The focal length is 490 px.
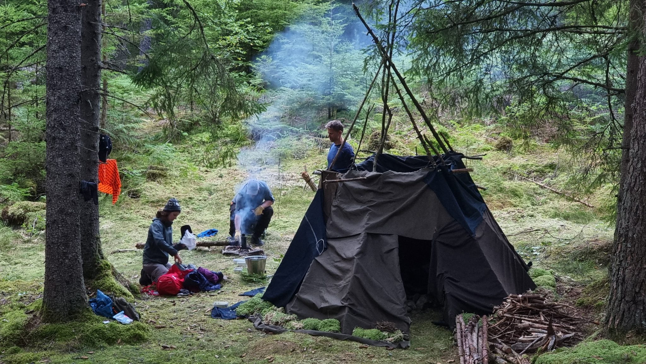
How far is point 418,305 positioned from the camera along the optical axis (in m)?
5.68

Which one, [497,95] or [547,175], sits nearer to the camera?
[497,95]

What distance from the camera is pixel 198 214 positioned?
1238cm

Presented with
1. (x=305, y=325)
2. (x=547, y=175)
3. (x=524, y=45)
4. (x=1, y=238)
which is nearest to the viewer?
(x=305, y=325)

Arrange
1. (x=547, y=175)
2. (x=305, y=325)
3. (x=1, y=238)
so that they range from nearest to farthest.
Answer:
1. (x=305, y=325)
2. (x=1, y=238)
3. (x=547, y=175)

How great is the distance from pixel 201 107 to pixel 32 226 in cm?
509

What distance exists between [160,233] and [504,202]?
798 centimetres

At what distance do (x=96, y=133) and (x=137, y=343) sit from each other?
2.46 meters

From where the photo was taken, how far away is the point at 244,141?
50.1 ft

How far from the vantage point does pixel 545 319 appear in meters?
4.62

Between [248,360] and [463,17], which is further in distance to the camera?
[463,17]

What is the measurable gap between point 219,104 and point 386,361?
5.39 metres

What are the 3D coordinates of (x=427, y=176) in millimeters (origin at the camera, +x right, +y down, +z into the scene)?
(1161, -60, 5422)

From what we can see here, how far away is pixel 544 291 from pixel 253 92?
11.0 meters

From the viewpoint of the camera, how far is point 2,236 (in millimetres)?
9562

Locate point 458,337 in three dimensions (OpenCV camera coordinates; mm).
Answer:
(1255, 1438, 4535)

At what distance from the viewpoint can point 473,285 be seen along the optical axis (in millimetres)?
5121

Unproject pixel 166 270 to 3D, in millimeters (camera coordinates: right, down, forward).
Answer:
(-2198, 1242, 6867)

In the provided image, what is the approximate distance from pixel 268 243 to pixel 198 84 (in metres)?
4.08

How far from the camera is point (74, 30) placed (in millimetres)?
4555

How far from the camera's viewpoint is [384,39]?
18.6 ft

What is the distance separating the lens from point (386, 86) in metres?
5.78
